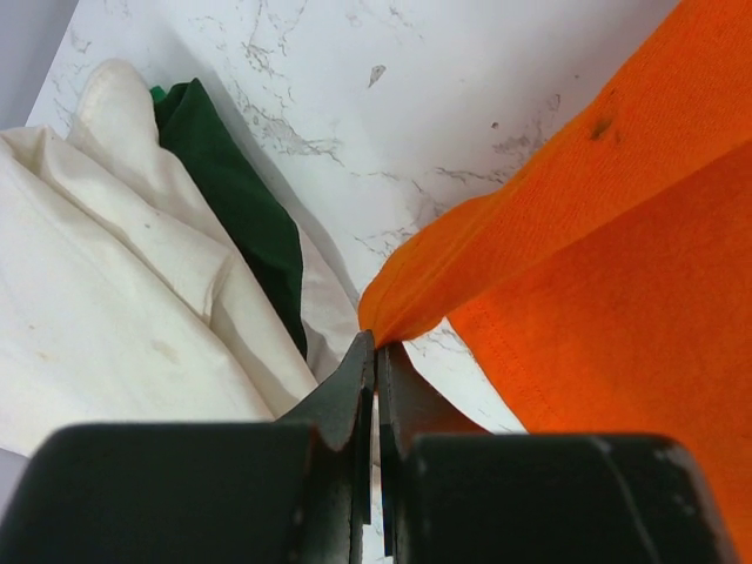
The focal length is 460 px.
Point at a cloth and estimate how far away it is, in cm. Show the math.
Location: (260, 226)
Edge pixels: (167, 94), (300, 292)
Apparent size = sqrt((300 - 167)^2 + (292 - 94)^2) = 239 px
Physical size: about 12.9 cm
Depth = focal length * physical size / apparent size = 460 * 12.9 / 239 = 24.8 cm
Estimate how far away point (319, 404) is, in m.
0.087
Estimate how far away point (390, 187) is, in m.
0.232
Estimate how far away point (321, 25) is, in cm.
22.3
